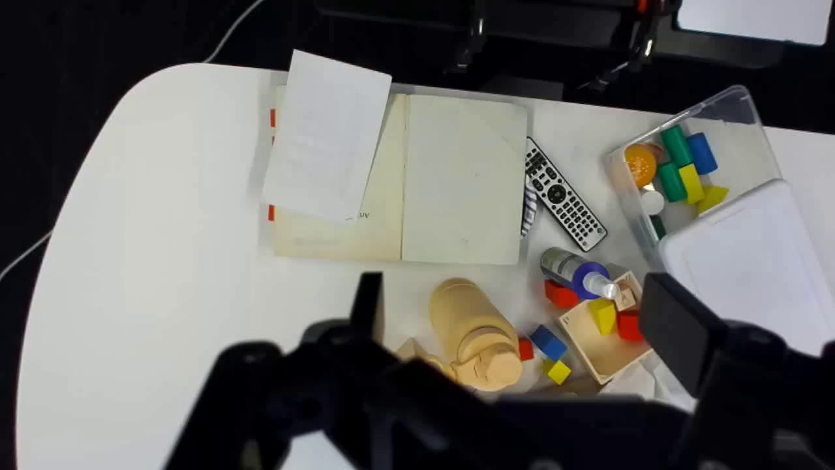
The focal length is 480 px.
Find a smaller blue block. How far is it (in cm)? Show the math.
Pixel: (552, 346)
Endpoints: (535, 331), (562, 355)
Size in pixels = √((562 - 535)² + (355 - 331)²) = 36 px
Actual size ≈ 5.7 cm
Depth = focal length × actual size / size in pixels = 480 × 5.7 / 36 = 76.0 cm
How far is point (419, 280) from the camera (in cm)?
75.7
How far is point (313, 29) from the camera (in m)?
1.41
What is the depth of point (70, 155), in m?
1.39
